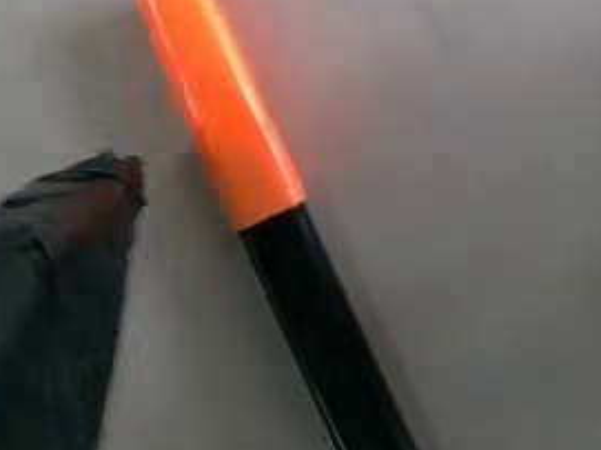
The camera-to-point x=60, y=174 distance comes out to 9.4 cm.
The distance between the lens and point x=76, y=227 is 8.0 cm.
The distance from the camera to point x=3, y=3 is 13.0 cm.
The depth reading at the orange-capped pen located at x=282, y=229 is 12.6 cm.
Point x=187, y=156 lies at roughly 13.1 cm from the camera.
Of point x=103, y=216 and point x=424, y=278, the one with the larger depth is point x=424, y=278.
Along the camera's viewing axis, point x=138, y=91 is 13.1 cm out.
